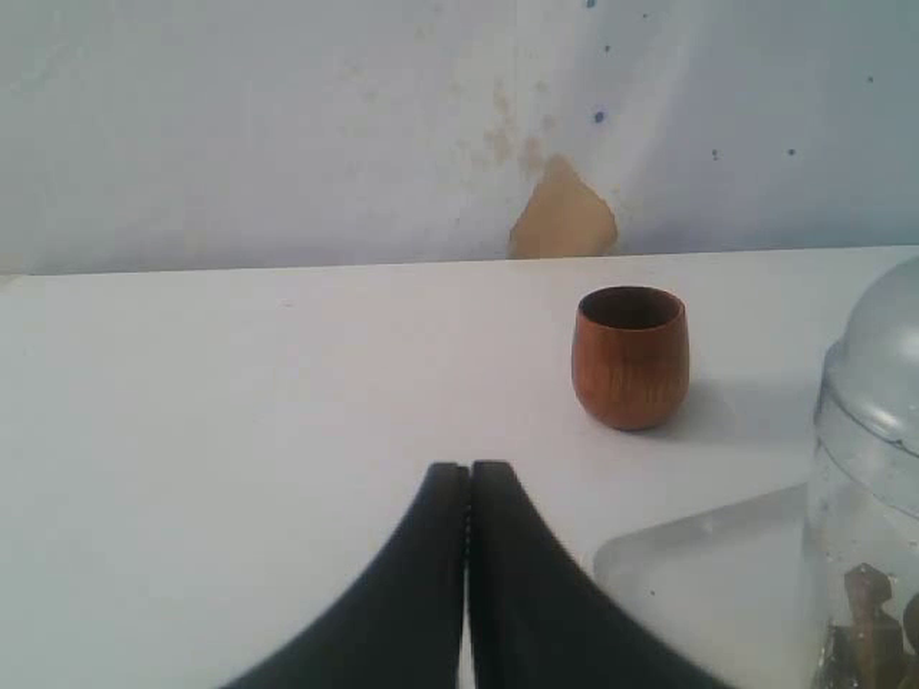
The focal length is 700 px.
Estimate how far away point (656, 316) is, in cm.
45.1
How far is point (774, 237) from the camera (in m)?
0.703
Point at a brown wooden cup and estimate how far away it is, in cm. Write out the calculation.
Pixel: (629, 350)
Opposite edges: (630, 286), (630, 429)
Size in the image = 429 − 286 = 143 px
Actual size ≈ 9.1 cm
Depth = focal length × actual size / size in the image = 700 × 9.1 / 143 = 44.5 cm
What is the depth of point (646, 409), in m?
0.426
